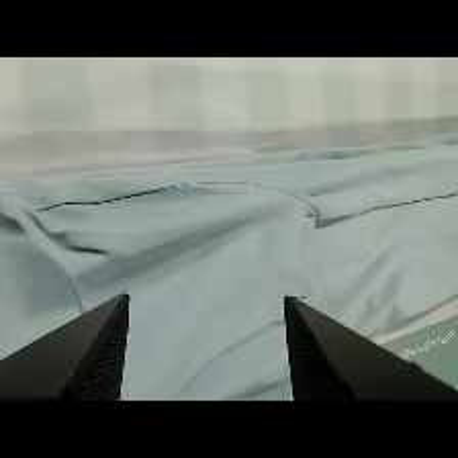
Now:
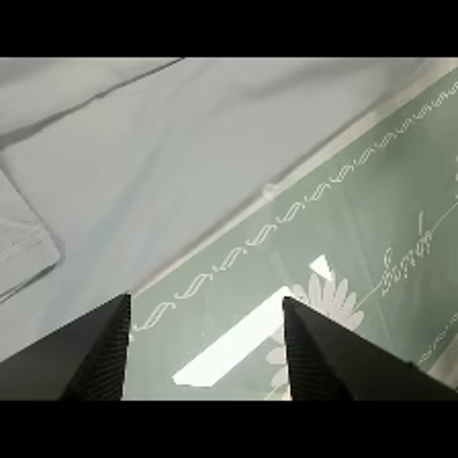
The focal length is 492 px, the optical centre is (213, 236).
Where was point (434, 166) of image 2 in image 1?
out of view
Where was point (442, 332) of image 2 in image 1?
out of view
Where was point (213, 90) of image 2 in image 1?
[444, 227]
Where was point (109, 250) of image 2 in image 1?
[370, 307]
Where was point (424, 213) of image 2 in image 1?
out of view
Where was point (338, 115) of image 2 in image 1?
out of view
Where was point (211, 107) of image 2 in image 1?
[441, 237]
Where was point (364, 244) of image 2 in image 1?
out of view
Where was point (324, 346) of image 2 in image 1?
on the gripper
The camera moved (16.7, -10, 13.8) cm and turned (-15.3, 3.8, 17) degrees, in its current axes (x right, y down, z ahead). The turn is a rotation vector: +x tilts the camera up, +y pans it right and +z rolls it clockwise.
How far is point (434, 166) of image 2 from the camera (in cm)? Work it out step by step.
Match in image 1: out of view, so can't triangulate
Depth: about 51.7 cm
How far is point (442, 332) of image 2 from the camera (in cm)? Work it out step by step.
Match in image 1: out of view, so can't triangulate
Depth: about 53.7 cm
